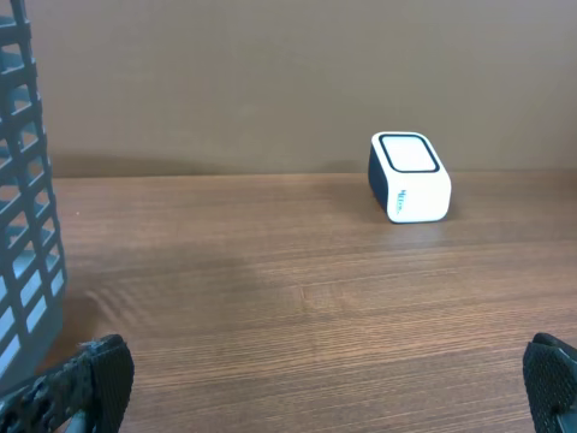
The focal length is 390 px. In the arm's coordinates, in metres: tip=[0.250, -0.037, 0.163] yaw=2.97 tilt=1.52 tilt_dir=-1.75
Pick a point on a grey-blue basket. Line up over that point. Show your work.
Grey-blue basket: at (7, 276)
Going straight down, the gripper lands: below the picture
Offset right in the picture ≈ -0.184 m
Offset up in the picture ≈ 0.114 m
Picture right, in the arm's axes = (cos(yaw), sin(yaw)) = (cos(2.97), sin(2.97)) = (-0.985, 0.171)
Picture up, in the arm's axes = (-sin(yaw), cos(yaw)) = (-0.171, -0.985)
Move = offset right × picture right + offset up × picture up = -0.184 × (-0.985, 0.171) + 0.114 × (-0.171, -0.985) = (0.162, -0.144) m
Target = tip + move = (0.250, -0.037) + (0.162, -0.144) = (0.412, -0.181) m
Distance to move = √(0.162² + (-0.144)²) = 0.217 m
Lined up to begin with (within 0.02 m)? 0.217 ≥ 0.02, so no
